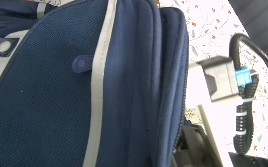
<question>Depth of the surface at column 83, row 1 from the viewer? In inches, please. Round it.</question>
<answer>6 inches</answer>
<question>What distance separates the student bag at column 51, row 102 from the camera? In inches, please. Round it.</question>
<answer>6 inches</answer>
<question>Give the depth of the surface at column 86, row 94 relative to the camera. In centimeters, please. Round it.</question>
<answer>14 centimeters</answer>
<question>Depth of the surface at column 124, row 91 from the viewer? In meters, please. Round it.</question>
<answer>0.12 meters</answer>
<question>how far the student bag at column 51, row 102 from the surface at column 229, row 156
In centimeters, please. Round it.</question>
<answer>17 centimeters</answer>
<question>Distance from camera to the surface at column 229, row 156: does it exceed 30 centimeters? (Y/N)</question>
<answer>N</answer>
